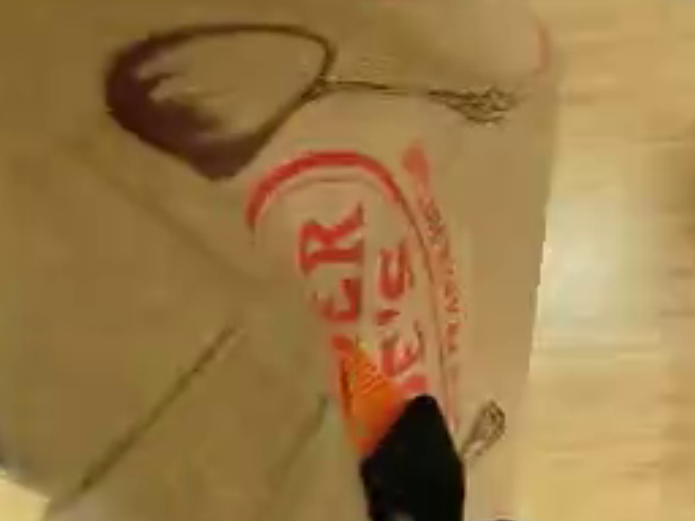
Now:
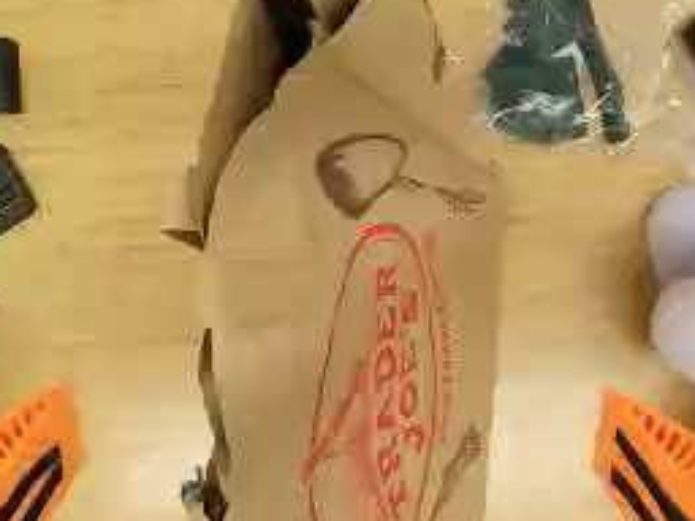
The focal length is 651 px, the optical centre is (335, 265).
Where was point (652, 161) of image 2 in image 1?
out of view
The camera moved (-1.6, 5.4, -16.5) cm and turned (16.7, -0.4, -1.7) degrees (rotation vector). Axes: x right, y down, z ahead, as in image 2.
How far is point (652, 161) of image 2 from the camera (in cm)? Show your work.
In image 1: out of view, so can't triangulate
Estimated depth ≈ 51.4 cm
